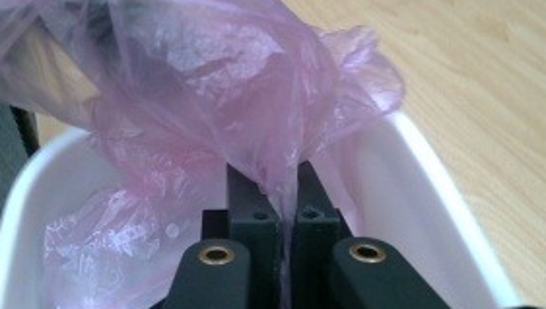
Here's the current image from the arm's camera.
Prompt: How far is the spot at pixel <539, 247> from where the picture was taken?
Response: around 27.8 cm

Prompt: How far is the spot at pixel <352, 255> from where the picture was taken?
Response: around 7.3 cm

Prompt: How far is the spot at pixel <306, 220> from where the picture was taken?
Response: around 7.9 cm

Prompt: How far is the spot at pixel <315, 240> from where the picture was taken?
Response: around 8.0 cm

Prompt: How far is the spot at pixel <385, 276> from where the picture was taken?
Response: around 6.7 cm

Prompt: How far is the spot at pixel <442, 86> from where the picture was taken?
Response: around 36.6 cm

